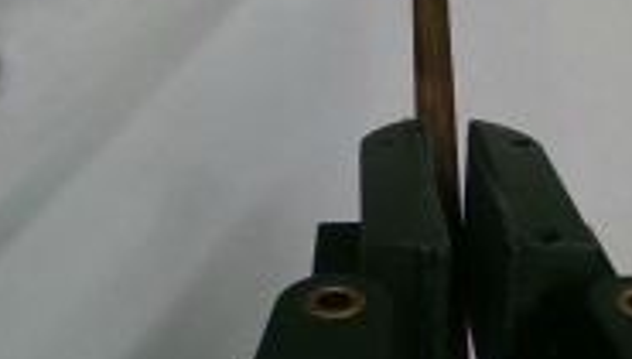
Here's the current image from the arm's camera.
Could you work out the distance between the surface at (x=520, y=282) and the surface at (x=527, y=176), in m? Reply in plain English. The actual distance between the surface at (x=520, y=282) and the surface at (x=527, y=176) is close to 0.016 m.
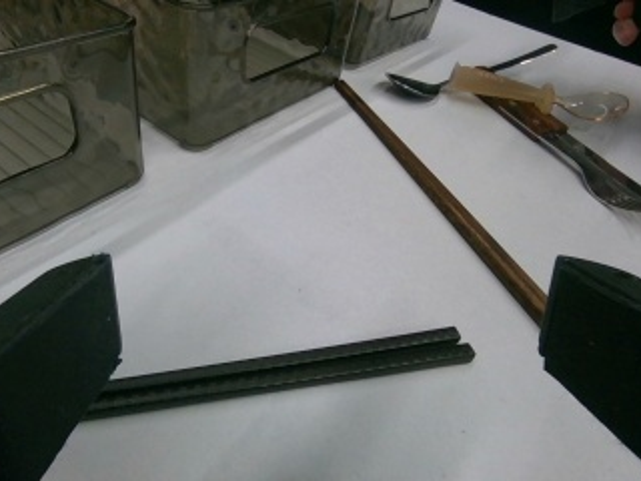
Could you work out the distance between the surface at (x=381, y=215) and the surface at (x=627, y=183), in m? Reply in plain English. The actual distance between the surface at (x=381, y=215) and the surface at (x=627, y=183) is close to 0.180 m.
